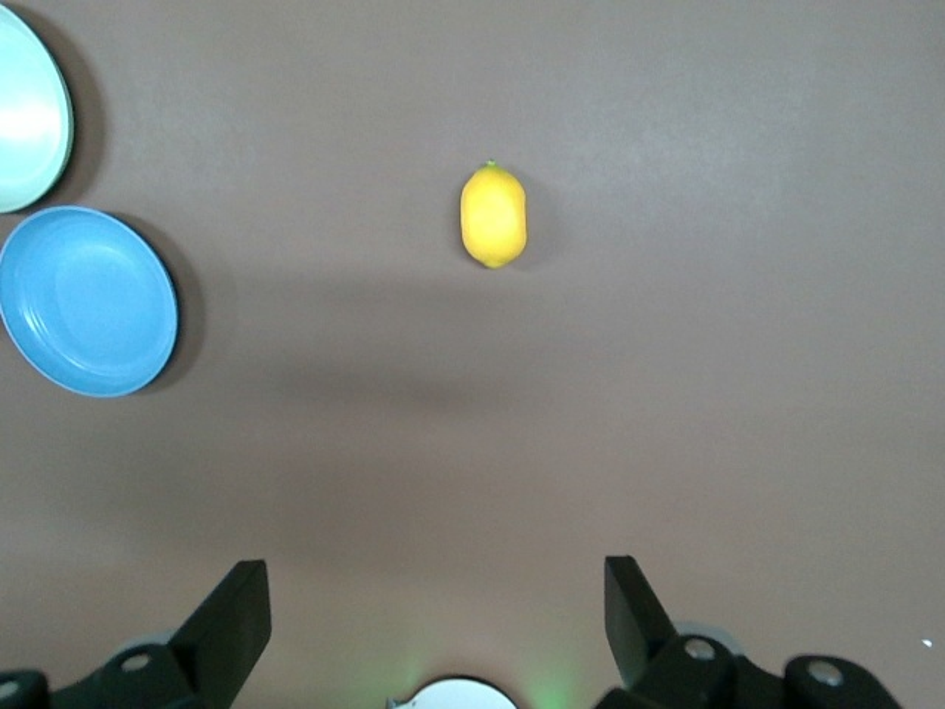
The true width of the yellow lemon is 5.3 centimeters.
The physical length of the yellow lemon comes to roughly 9.2 centimeters.
